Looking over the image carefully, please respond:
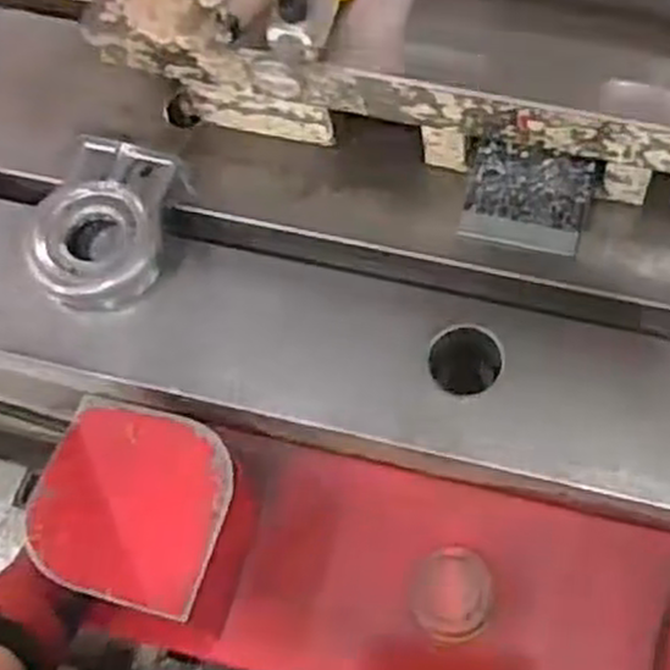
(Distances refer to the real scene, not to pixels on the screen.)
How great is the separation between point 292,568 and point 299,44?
1.157ft

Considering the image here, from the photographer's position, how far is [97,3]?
27.15 inches

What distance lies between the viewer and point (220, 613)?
0.621 meters

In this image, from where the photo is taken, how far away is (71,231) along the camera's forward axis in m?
0.688

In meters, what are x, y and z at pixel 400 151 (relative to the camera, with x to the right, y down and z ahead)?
(0.053, -0.139, 0.691)

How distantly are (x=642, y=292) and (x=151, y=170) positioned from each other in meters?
0.375

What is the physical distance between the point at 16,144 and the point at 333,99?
29.7 cm

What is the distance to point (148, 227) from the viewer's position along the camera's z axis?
2.254ft

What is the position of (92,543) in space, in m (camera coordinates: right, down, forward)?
(-0.145, 0.128, 0.588)

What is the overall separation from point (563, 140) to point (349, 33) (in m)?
0.166

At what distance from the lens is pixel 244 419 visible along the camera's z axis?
647mm

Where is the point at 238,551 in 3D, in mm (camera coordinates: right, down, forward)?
(-61, 145, 629)

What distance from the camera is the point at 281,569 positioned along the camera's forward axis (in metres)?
0.635

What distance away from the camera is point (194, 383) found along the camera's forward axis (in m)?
0.658

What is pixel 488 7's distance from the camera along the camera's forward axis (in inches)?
24.47

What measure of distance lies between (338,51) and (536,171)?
0.551ft

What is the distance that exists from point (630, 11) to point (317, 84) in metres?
0.222

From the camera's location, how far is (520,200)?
65.2 centimetres
